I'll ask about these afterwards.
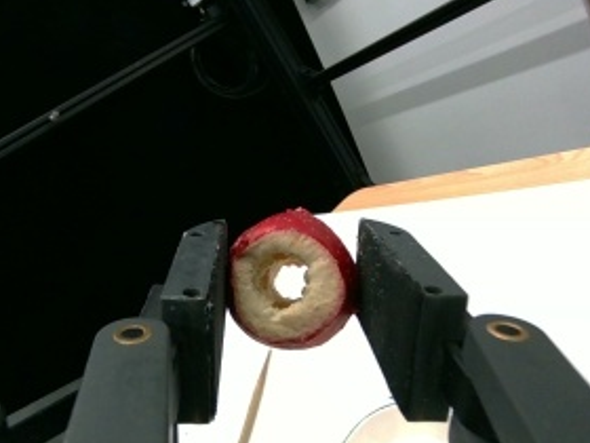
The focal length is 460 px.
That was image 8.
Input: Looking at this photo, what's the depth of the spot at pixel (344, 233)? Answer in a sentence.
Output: That's 0.5 m.
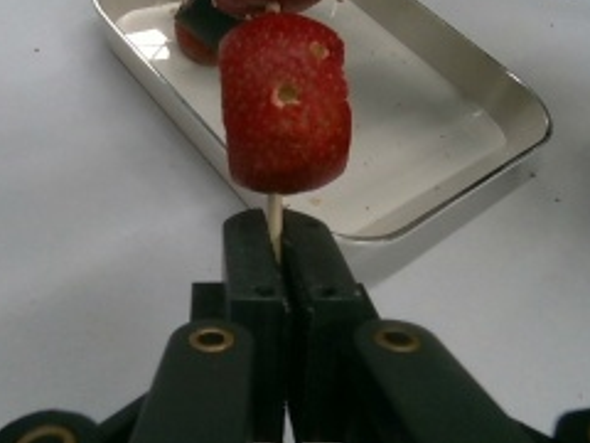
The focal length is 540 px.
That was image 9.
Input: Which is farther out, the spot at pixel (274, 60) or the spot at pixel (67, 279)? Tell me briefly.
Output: Probably the spot at pixel (67, 279).
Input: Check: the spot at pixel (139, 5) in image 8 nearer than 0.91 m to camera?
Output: No
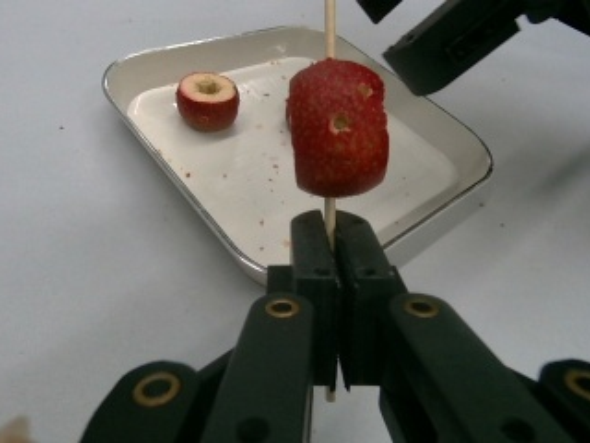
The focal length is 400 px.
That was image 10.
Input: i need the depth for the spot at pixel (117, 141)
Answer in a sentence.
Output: The spot at pixel (117, 141) sits about 0.2 m away.
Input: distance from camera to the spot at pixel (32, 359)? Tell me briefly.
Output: Somewhere near 0.1 m.
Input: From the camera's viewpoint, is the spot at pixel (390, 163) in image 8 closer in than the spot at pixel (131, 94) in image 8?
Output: No
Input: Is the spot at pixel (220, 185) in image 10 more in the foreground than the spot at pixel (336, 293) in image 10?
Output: No
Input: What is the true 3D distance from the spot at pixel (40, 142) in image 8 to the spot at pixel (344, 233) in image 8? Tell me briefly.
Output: 0.9 m or so.
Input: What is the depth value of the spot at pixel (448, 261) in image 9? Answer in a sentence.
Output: That's 0.2 m.
